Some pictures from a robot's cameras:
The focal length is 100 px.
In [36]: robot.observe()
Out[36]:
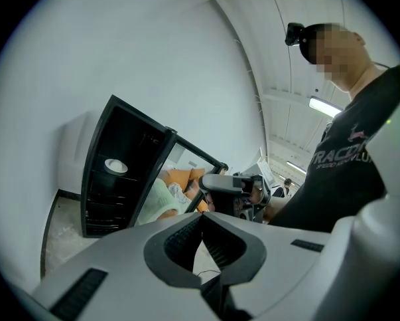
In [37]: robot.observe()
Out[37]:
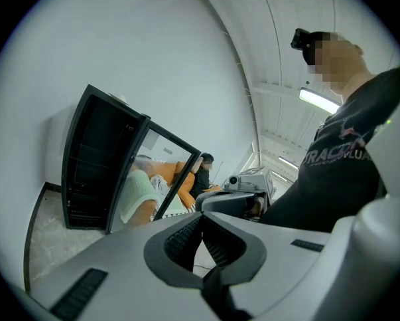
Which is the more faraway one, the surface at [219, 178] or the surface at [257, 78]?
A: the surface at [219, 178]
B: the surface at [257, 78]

A

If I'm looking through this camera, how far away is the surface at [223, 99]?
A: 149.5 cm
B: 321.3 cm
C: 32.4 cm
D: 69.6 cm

A

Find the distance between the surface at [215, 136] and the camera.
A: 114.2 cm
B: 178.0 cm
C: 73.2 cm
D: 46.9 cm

B

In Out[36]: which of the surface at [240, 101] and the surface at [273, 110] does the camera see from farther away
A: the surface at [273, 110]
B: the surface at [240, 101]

A

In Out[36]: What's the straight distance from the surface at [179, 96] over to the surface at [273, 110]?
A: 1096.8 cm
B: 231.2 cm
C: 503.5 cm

B

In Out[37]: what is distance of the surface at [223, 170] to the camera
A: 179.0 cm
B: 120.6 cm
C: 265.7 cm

C

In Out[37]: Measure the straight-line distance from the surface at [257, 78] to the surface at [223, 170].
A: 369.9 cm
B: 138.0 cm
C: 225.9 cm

C

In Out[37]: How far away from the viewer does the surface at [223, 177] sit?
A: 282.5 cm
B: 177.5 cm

A

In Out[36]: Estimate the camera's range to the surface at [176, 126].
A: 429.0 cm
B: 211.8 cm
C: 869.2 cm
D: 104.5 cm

D

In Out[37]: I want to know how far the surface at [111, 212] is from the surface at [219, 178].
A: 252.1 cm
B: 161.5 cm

A

